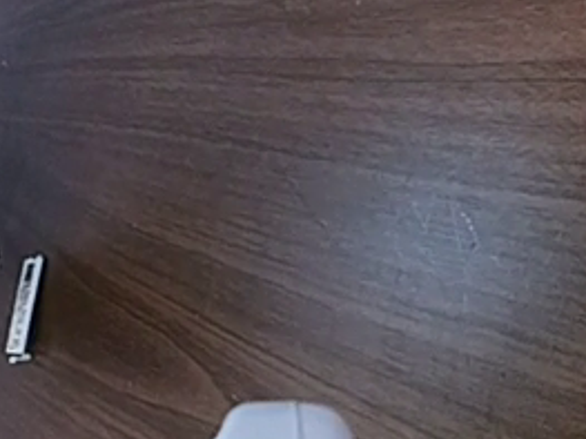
How far apart, point to point, are the surface at (x=495, y=161) and the surface at (x=428, y=306)?

Straight line: 0.048m.

is the surface at (x=215, y=362) further away than 0.6m from cam

no

How far does the surface at (x=145, y=252) lie from the point of view of this shot?

That's 0.339m.

Tell me how far it is between the surface at (x=215, y=362) and the surface at (x=145, y=252).

Straight line: 0.072m.

